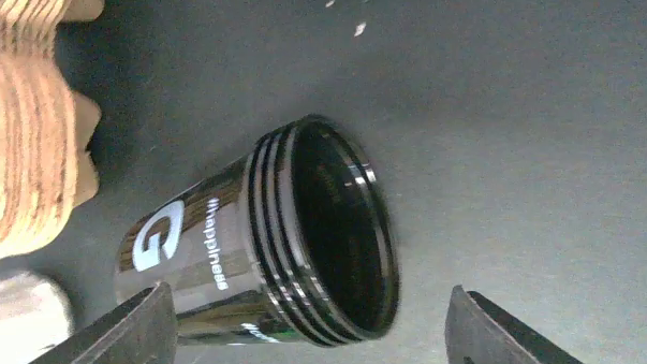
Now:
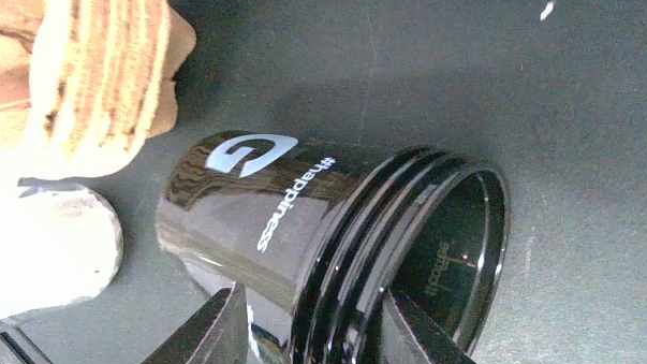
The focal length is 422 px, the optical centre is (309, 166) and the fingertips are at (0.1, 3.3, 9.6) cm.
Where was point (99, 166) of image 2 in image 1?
[34, 240]
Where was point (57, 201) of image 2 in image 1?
out of view
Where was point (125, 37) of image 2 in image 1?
[36, 120]
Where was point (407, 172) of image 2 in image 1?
[267, 152]
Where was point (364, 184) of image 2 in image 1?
[246, 177]
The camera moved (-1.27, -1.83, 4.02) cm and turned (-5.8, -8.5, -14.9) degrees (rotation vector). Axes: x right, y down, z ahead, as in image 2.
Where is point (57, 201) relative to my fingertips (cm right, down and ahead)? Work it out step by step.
In image 1: out of view, so can't triangulate
Estimated depth ~ 24.4 cm
Right of the camera ~ -14.7 cm
Down from the camera ~ 2.1 cm
From the fingertips = (right, down, depth) - fingertips = (-14.7, 2.1, 24.4) - (0.1, 3.3, 9.6) = (-14.8, -1.2, 14.8) cm
Between the fingers? no
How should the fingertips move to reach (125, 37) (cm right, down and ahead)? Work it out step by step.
In image 1: (36, 120)
Lens distortion: small
Corrected for the turn = (36, 120) rotated by (5.8, 8.5, 14.9) degrees = (136, 24)
Parallax in y = 24 - 37 = -13 px
Pixels from centre = 24 - 166 = -142 px
Depth = (focal length * move down - pixels from centre * move ahead) / parallax = (422 * (-1.83) - (-142) * 4.02) / (-13) = (-772.26 - (-570.84)) / (-13) = -201.42 / (-13) = 15.5 cm
Right of the camera = (x - centre x) * depth / focal length = (125 - 309) * 15.5 / 422 = -6.8 cm
Down from the camera = (y - centre y) * depth / focal length = (37 - 166) * 15.5 / 422 = -4.7 cm
From the fingertips = (right, down, depth) - fingertips = (-6.8, -4.7, 15.5) - (0.1, 3.3, 9.6) = (-6.9, -8.0, 5.9) cm
Between the fingers? no
